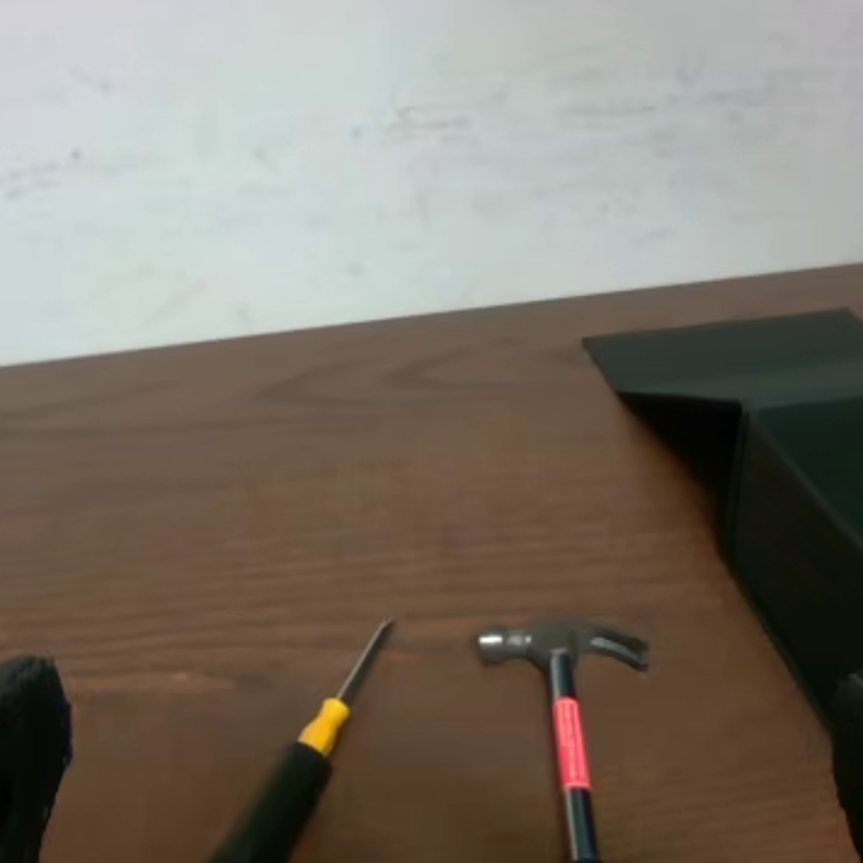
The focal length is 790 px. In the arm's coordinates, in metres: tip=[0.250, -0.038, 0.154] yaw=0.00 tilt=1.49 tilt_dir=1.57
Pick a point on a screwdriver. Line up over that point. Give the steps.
Screwdriver: at (299, 789)
Going straight down, the gripper lands: below the picture
Offset right in the picture ≈ -0.061 m
Offset up in the picture ≈ 0.099 m
Picture right, in the arm's axes = (cos(yaw), sin(yaw)) = (cos(0.00), sin(0.00)) = (1.000, 0.000)
Picture up, in the arm's axes = (-sin(yaw), cos(yaw)) = (0.000, 1.000)
Move = offset right * picture right + offset up * picture up = -0.061 * (1.000, 0.000) + 0.099 * (0.000, 1.000) = (-0.061, 0.099) m
Goal = tip + move = (0.250, -0.038) + (-0.061, 0.099) = (0.189, 0.061) m
Length of the move = sqrt((-0.061)^2 + 0.099^2) = 0.116 m
Lined up to begin with (within 0.02 m)? 0.116 >= 0.02, so no
